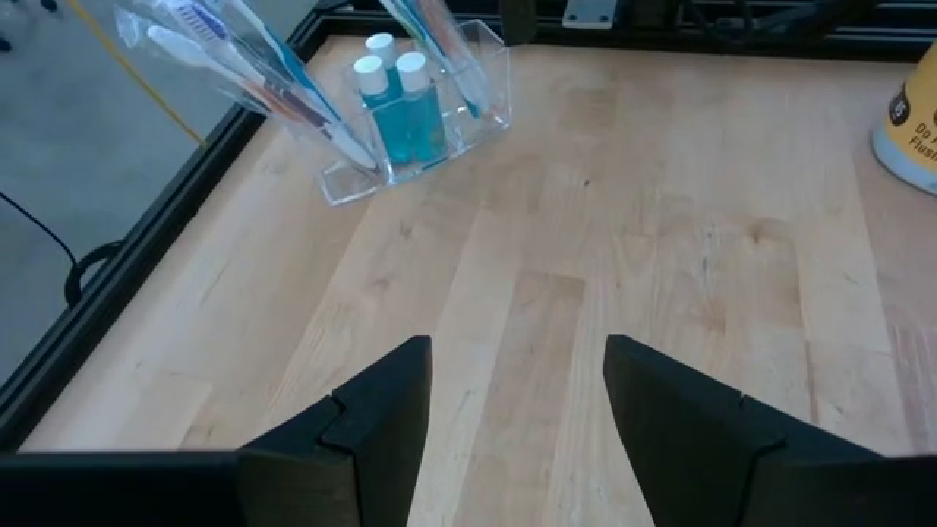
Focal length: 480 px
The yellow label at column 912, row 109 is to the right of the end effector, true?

Yes

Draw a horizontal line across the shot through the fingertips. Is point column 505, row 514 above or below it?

Below

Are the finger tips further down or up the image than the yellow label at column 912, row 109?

Down

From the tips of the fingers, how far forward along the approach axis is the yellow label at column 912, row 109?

About 25.5 cm

